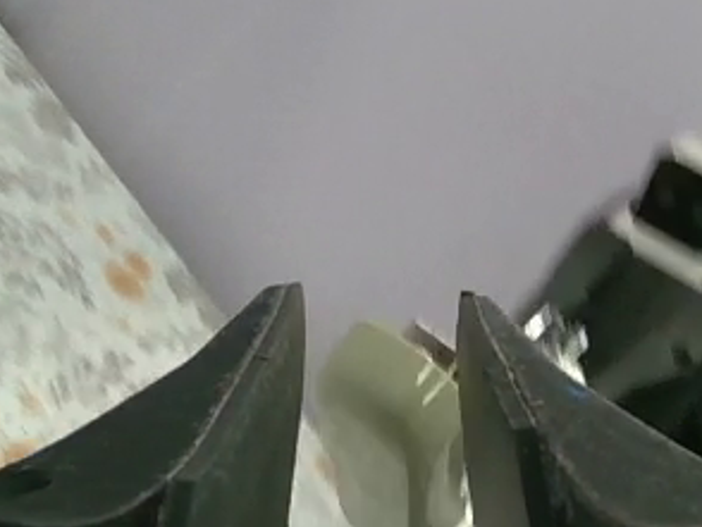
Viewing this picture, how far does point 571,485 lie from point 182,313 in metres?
0.746

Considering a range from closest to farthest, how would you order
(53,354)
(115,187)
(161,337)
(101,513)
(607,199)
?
(101,513) → (53,354) → (161,337) → (607,199) → (115,187)

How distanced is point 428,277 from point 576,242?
0.461 m

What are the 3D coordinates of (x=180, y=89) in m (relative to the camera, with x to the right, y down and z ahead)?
(-0.166, -0.170, 0.910)

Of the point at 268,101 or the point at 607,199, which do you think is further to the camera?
the point at 268,101

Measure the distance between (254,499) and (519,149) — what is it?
0.755 m

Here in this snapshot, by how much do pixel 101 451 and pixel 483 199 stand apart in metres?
0.771

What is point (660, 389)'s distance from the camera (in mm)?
361

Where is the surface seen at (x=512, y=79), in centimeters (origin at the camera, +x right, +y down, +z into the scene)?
(14.4, -16.4, 82.1)

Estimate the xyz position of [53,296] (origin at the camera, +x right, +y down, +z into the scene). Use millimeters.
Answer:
(-210, 23, 674)

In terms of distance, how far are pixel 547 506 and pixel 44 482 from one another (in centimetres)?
3.9

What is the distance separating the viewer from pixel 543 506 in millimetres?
73

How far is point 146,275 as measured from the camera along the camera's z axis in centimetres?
80.3

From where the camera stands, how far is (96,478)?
0.077m

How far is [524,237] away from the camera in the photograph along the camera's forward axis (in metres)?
0.831

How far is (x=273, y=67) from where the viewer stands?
88.3 cm

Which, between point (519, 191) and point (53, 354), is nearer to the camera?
point (53, 354)

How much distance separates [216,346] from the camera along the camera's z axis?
0.382 ft

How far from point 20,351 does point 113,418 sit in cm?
54.4

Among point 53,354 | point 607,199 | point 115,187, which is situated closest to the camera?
point 53,354

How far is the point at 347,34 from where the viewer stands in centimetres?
86.1

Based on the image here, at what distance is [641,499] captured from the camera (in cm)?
7.0
